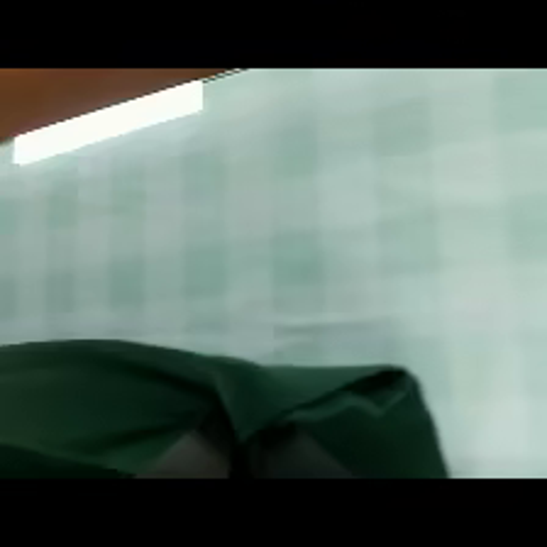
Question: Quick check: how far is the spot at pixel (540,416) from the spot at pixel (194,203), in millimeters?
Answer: 289 mm

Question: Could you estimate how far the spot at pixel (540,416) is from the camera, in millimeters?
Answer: 314 mm

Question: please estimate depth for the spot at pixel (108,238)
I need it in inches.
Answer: 19.7 in

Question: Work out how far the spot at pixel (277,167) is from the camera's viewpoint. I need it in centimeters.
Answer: 42.5 cm

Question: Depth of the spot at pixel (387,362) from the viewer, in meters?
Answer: 0.362 m

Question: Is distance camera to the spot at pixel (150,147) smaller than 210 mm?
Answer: No

